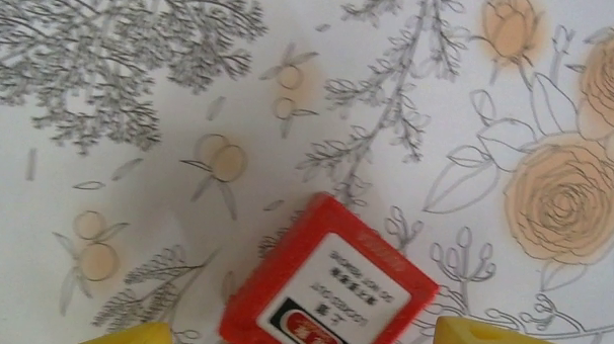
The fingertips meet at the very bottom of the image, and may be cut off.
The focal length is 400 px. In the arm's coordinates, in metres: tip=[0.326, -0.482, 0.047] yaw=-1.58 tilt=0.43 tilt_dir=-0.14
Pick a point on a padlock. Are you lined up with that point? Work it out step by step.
Padlock: at (331, 297)
Where the gripper would land: (299, 330)
Offset right in the image ≈ 0.009 m
Offset up in the image ≈ 0.008 m
Image right, in the arm's axes = (cos(yaw), sin(yaw)) = (cos(-1.58), sin(-1.58)) = (-0.009, -1.000)
Image up, in the arm's axes = (-sin(yaw), cos(yaw)) = (1.000, -0.009)
Move = offset right · image right + offset up · image up = 0.009 · (-0.009, -1.000) + 0.008 · (1.000, -0.009) = (0.008, -0.009) m
Target = tip + move = (0.326, -0.482) + (0.008, -0.009) = (0.334, -0.491) m
Length of the move = √(0.008² + (-0.009)²) = 0.012 m
Lined up (within 0.02 m)? 0.012 < 0.02, so yes
